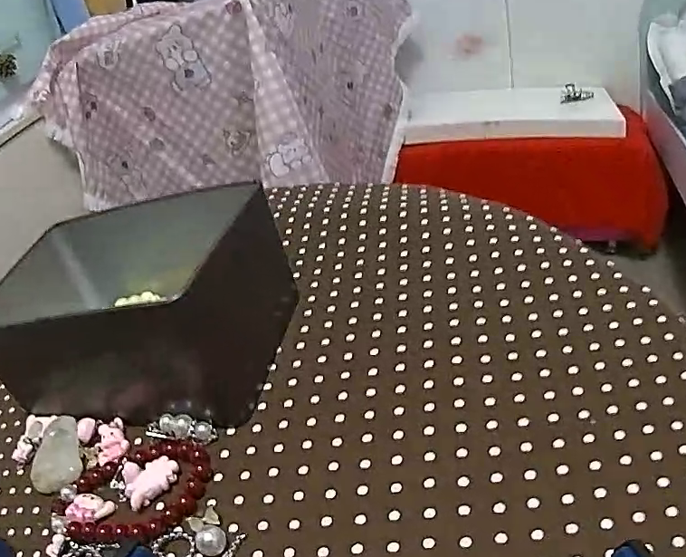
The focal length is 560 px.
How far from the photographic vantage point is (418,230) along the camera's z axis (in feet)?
1.038

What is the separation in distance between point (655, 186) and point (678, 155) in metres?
0.128

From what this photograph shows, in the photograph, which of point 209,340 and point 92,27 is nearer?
point 209,340

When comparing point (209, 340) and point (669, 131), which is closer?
point (209, 340)

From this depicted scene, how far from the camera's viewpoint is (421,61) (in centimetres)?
154.2

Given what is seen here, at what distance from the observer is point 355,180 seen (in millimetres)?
1243

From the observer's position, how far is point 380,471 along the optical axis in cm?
19.4

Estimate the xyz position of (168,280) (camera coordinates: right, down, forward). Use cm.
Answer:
(-8.7, -0.1, 27.3)

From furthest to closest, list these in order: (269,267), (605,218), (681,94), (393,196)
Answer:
(605,218)
(681,94)
(393,196)
(269,267)

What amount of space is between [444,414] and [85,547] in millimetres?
155

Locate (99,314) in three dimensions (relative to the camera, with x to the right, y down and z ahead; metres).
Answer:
(-0.095, 0.011, 0.204)

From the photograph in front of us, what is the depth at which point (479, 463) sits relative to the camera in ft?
0.613

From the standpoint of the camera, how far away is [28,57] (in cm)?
101.8

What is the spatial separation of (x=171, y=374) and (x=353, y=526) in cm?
9.4

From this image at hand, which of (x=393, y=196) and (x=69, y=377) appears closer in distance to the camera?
(x=69, y=377)

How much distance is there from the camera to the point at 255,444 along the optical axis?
219mm

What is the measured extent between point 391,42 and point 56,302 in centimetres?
125.2

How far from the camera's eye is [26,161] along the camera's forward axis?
944mm

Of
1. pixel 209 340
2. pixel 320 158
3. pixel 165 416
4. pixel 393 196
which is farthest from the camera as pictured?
pixel 320 158

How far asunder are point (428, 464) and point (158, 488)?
0.107 meters

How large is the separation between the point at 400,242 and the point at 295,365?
9.9 centimetres

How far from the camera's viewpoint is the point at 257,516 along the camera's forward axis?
0.189 meters

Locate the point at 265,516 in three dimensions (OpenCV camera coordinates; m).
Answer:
(-0.029, 0.085, 0.188)
